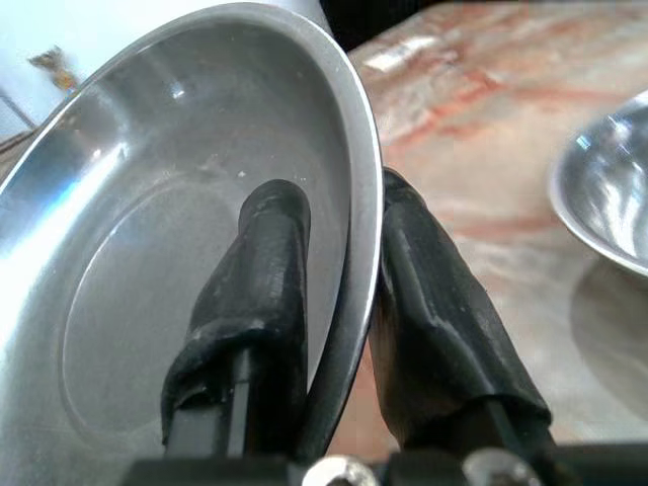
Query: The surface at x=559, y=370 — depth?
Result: 0.147 metres
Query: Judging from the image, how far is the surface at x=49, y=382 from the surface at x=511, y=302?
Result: 0.192 metres
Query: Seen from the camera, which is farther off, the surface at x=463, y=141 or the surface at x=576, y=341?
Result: the surface at x=463, y=141
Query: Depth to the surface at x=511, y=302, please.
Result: 0.180 metres
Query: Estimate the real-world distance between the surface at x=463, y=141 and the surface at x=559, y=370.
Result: 0.222 metres
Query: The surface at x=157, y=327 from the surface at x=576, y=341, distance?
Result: 0.154 metres
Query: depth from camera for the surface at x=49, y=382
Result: 0.154 metres
